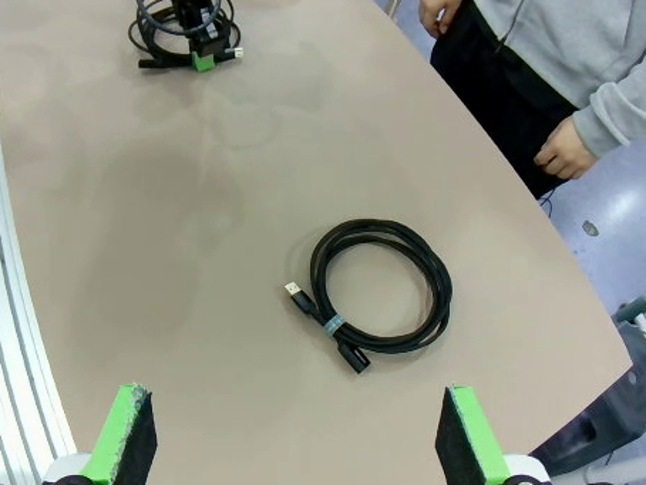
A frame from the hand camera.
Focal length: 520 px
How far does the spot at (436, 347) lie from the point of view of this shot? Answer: 50.2 centimetres
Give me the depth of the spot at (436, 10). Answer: 92.8 centimetres
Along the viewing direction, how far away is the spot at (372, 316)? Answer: 50.3 centimetres
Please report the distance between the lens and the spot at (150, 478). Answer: 37.7 centimetres
